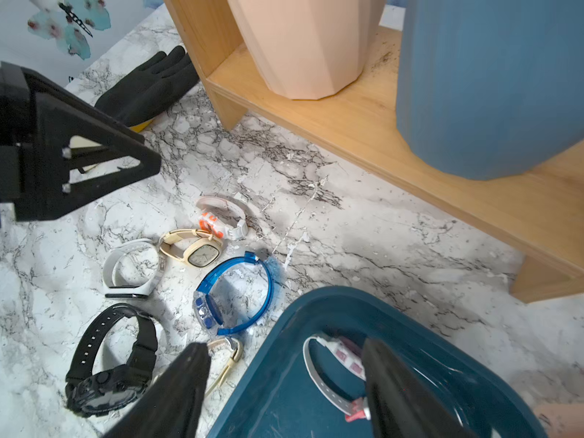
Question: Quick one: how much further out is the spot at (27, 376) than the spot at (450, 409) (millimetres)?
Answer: 47

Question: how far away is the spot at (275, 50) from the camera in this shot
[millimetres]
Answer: 184

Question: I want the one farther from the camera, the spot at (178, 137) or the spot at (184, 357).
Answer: spot at (178, 137)

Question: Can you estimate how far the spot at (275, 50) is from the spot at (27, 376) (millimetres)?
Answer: 382

